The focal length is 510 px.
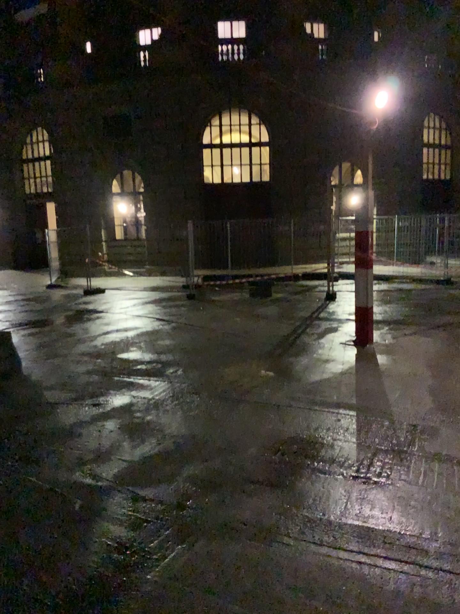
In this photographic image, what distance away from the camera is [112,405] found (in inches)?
175

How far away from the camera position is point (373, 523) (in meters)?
2.57

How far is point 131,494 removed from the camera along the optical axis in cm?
290

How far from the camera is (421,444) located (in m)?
3.53

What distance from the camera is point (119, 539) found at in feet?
8.05

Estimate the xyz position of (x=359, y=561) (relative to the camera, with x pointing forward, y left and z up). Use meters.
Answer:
(2.27, -0.58, -1.16)

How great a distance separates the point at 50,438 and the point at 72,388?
1.23 metres

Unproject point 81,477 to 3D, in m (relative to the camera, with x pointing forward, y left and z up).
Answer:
(3.12, 0.90, -1.08)

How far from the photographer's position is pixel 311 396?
15.1 feet

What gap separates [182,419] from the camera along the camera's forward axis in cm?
411

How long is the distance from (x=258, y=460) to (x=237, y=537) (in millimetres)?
875

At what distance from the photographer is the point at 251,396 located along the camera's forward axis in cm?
466

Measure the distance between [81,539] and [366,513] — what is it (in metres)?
1.44

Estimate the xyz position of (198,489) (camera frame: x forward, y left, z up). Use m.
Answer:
(2.96, 0.17, -1.09)

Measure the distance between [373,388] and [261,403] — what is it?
1.12 metres

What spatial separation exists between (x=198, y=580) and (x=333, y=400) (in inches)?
101

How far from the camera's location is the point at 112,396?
471 cm
